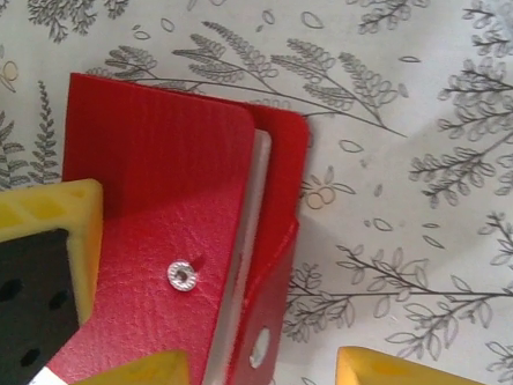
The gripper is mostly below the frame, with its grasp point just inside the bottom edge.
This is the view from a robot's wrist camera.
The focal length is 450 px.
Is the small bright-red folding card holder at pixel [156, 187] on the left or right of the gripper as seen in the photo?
Left
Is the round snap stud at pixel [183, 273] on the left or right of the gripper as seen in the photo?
Left
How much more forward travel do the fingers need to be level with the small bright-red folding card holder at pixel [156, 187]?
0.057 m
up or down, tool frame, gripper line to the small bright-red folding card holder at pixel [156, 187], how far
0.016 m up
